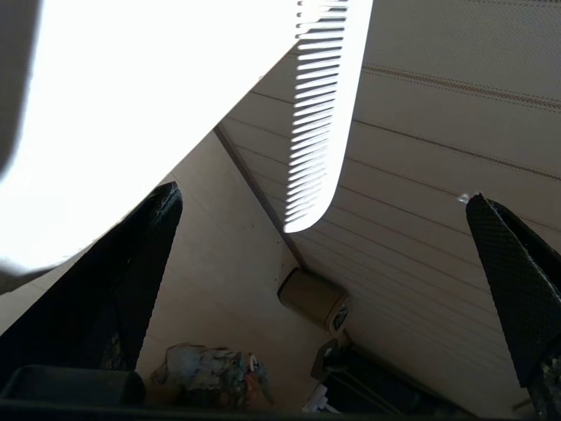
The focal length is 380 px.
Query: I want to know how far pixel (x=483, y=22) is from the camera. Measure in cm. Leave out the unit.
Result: 38.1
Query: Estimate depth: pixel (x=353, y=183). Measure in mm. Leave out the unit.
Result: 788
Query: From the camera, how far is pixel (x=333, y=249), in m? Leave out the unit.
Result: 1.163
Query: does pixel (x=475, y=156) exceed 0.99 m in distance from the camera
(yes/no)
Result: No.
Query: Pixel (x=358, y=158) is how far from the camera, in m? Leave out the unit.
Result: 0.708
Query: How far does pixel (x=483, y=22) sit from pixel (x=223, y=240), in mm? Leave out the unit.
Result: 1013
